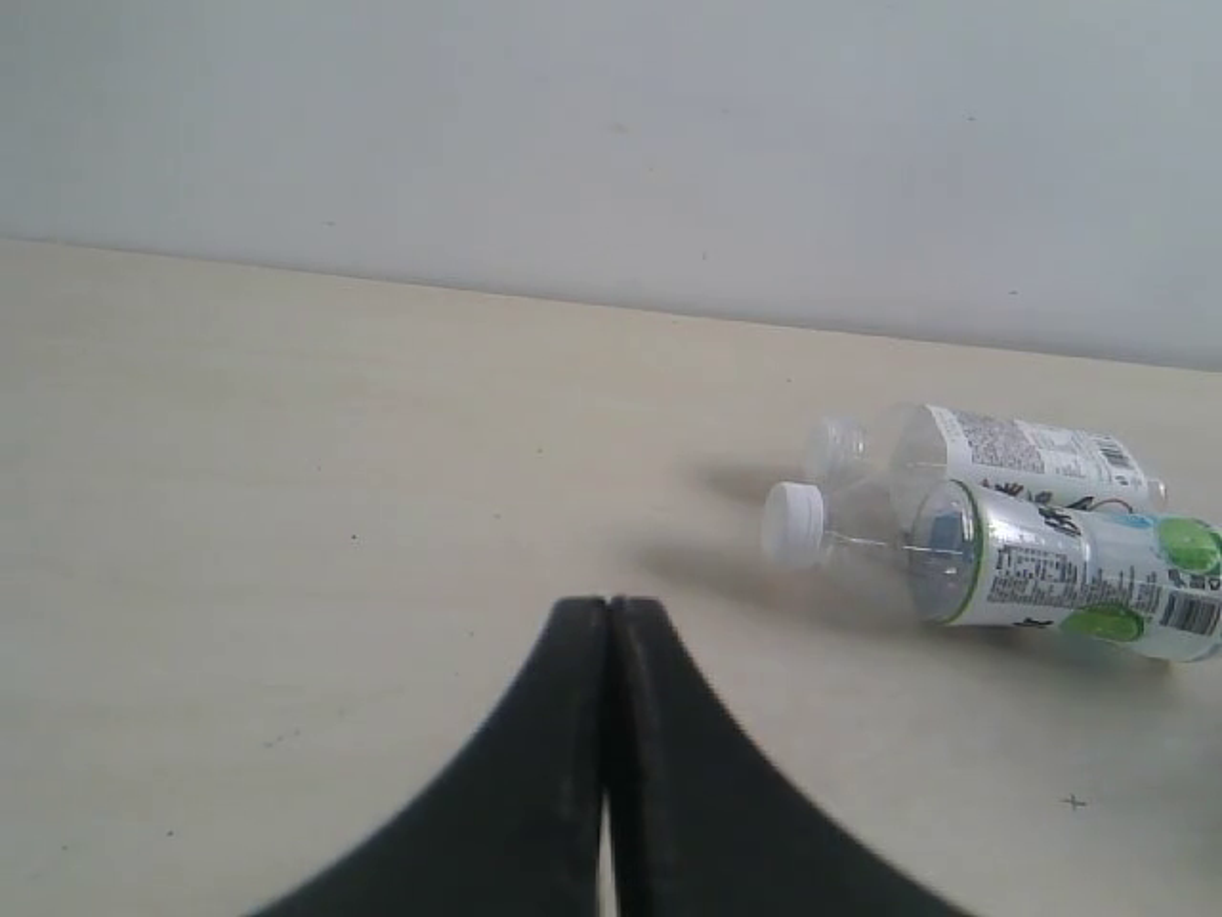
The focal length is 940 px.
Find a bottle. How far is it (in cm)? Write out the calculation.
Position in the image: (982, 554)
Endpoints: (986, 623), (1006, 495)
Apparent span = √((1006 − 986)² + (623 − 495)²) = 130 px
Physical span ≈ 6.1 cm
Distance = focal length × physical span ÷ apparent span = 940 × 6.1 ÷ 130 = 44.1 cm
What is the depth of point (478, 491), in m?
0.47
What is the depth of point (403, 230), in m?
0.61
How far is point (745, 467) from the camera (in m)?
0.54
